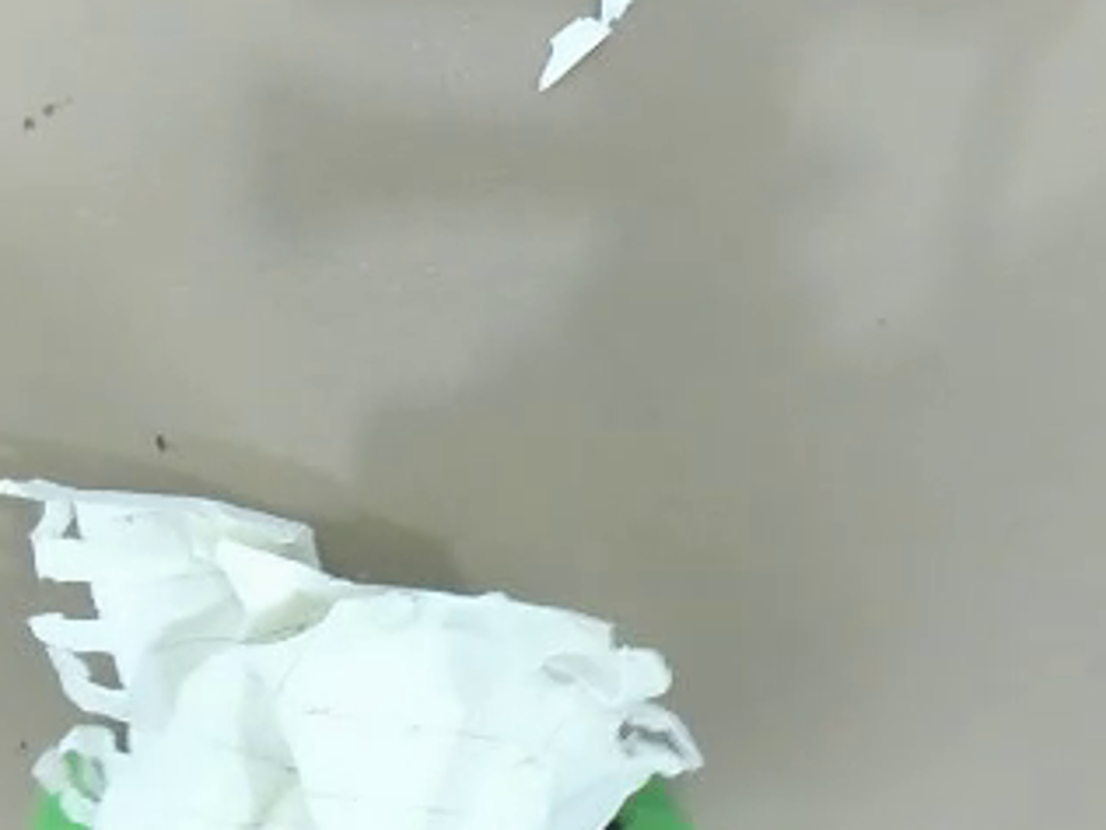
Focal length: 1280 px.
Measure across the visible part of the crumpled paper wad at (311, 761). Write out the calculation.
True size ~ 6.5 cm
Opposite edges: (44, 790), (681, 723)
Size in the image = sqrt((681 - 44)**2 + (790 - 723)**2) = 641 px
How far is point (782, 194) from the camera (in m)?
0.123
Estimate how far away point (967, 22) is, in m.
0.115
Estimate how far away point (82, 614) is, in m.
0.143
